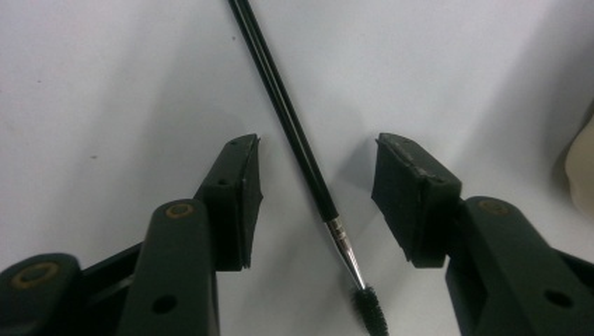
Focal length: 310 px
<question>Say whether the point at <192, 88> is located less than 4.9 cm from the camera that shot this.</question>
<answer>No</answer>
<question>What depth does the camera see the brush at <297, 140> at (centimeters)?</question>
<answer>Roughly 10.0 cm from the viewpoint.</answer>
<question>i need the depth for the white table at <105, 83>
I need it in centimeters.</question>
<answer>Somewhere near 9.6 cm.</answer>
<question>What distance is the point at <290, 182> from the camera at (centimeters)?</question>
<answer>10.4 cm from the camera.</answer>
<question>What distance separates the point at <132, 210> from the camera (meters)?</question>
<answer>Looks like 0.103 m.</answer>
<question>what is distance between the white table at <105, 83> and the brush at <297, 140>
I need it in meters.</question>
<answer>I'd say 0.064 m.</answer>
